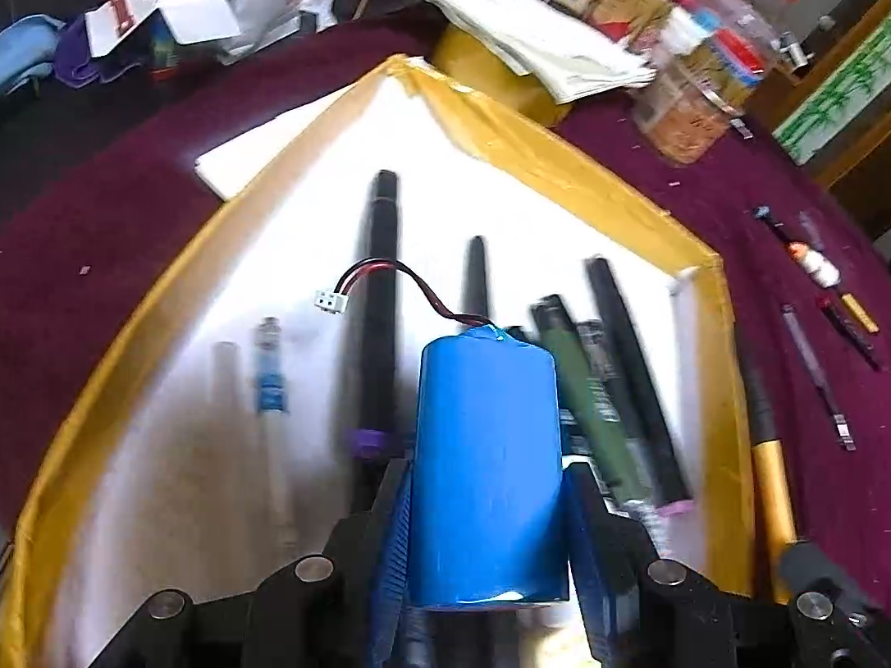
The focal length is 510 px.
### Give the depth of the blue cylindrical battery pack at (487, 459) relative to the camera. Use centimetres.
11.0 cm

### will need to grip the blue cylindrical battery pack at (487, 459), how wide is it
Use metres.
0.035 m

